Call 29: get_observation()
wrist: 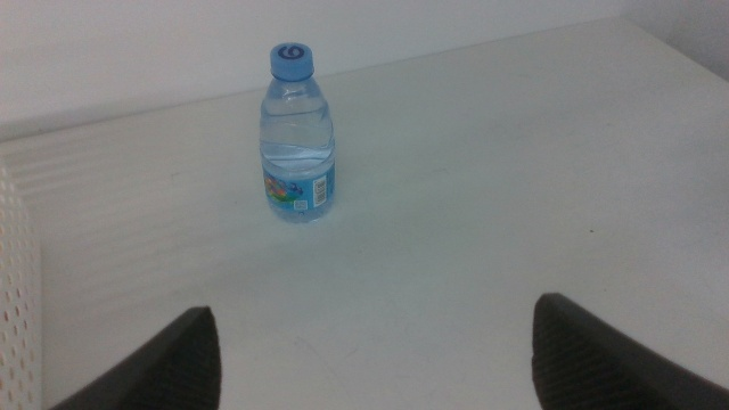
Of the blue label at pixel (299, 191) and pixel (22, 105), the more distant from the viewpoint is pixel (22, 105).
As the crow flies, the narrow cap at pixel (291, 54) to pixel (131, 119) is 30 centimetres.
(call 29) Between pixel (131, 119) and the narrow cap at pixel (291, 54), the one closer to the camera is the narrow cap at pixel (291, 54).
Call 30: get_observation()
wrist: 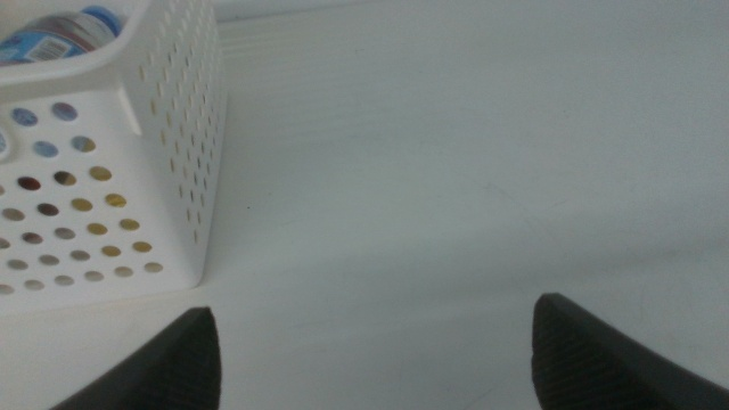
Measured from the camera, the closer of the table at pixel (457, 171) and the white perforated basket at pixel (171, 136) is the white perforated basket.
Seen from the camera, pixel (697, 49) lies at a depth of 45 centimetres.
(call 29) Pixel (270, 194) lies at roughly 47 centimetres from the camera.
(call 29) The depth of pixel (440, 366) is 39 centimetres.
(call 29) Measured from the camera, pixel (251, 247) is 47 centimetres away.
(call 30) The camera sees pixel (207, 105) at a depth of 36 centimetres.
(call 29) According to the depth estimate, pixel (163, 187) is 52 centimetres from the camera.
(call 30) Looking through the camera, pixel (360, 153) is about 38 centimetres away.
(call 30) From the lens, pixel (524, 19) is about 53 centimetres away.
